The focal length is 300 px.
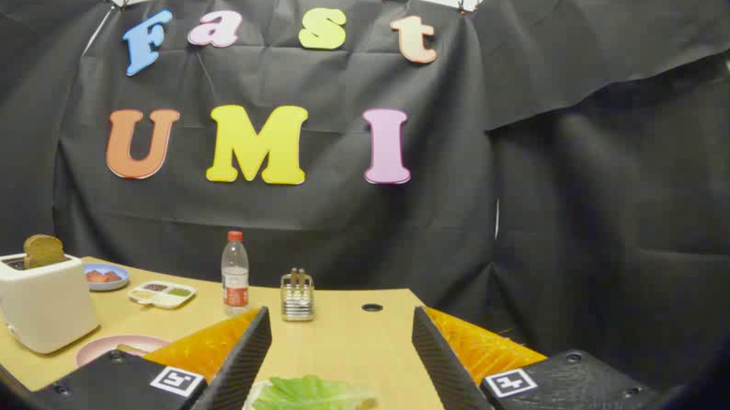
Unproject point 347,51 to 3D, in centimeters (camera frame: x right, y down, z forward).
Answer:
(-6.7, -69.9, 102.8)

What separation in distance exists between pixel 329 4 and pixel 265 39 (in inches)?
13.95

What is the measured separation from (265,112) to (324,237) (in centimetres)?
55.5

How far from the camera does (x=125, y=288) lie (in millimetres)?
594

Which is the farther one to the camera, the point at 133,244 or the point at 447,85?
the point at 447,85

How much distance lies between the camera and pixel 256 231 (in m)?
0.963

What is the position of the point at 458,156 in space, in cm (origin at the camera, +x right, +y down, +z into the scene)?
(34.9, -20.0, 105.3)

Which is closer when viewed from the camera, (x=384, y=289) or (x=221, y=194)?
(x=221, y=194)

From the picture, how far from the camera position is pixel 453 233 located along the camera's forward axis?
1.059 metres

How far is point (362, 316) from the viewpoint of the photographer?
26.38 inches

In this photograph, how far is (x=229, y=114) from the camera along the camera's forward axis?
0.951 metres

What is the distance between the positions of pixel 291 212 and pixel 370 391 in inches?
29.46

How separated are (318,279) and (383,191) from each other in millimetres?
428

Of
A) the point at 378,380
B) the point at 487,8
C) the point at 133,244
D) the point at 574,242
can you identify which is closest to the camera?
the point at 378,380

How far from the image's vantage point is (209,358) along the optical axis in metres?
0.087

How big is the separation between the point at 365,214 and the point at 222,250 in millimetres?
527

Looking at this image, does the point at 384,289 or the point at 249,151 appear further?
the point at 384,289

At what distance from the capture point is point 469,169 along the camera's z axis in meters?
1.050

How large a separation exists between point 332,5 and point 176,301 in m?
1.377

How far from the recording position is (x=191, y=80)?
90.6 centimetres

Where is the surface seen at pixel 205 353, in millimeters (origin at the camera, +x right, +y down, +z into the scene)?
(-62, 70, 91)

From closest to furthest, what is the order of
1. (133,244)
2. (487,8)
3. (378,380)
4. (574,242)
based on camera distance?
(378,380) < (574,242) < (133,244) < (487,8)

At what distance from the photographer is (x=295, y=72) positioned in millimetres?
995
